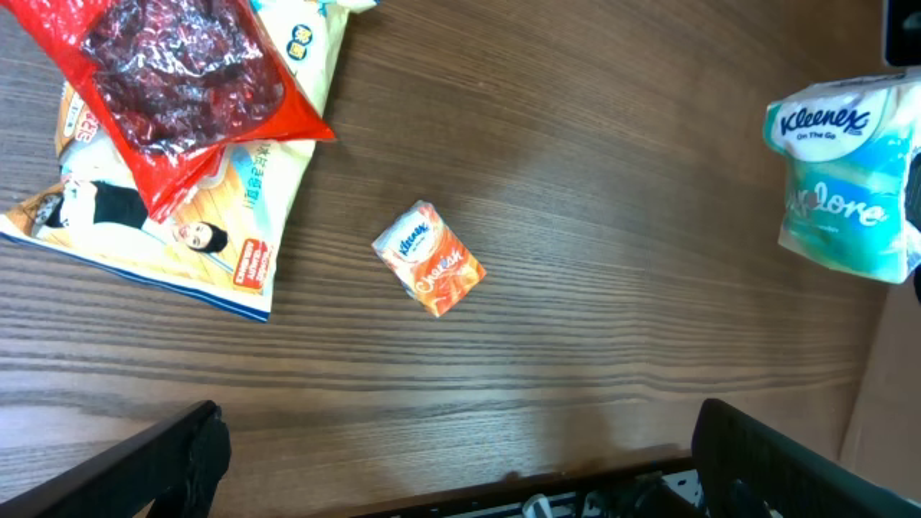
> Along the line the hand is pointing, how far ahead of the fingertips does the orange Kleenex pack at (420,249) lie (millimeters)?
In the pointing direction, the distance still to close between the jaws and the orange Kleenex pack at (420,249) is 229 millimeters.
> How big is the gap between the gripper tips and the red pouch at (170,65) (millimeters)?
The red pouch at (170,65) lies roughly 227 millimeters from the fingertips.
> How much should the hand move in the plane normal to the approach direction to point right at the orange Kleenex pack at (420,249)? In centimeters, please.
The sideways and vertical offset from the gripper's axis to the orange Kleenex pack at (420,249) is 2.8 centimeters left and 6.6 centimeters down.
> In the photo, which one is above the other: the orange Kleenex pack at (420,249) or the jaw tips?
In the photo, the orange Kleenex pack at (420,249) is above the jaw tips.
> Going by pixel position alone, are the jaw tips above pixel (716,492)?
Yes.
